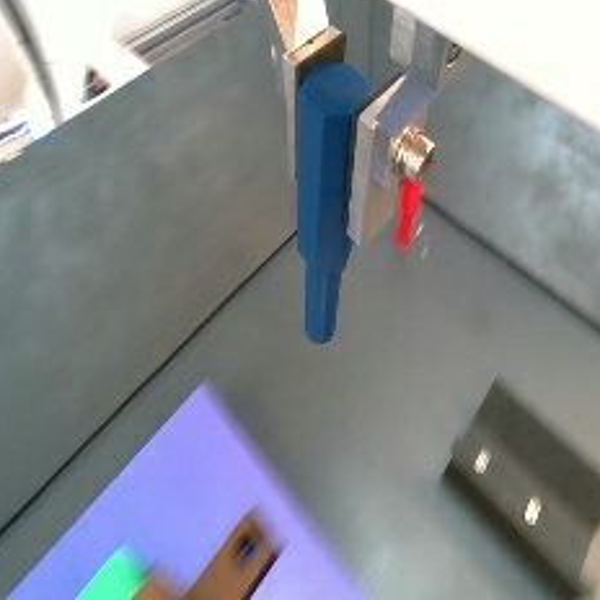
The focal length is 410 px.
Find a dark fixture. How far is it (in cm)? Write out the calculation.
Position in the image: (534, 484)
Edge pixels: (500, 529), (572, 448)
Size in pixels = sqrt((572 - 500)^2 + (529 - 448)^2) = 108 px
Real size ≈ 9.0 cm
Distance from the camera = focal length * real size / size in pixels = 410 * 9.0 / 108 = 34.2 cm
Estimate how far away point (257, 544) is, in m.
0.30
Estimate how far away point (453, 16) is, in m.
0.07
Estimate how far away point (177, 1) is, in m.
0.90
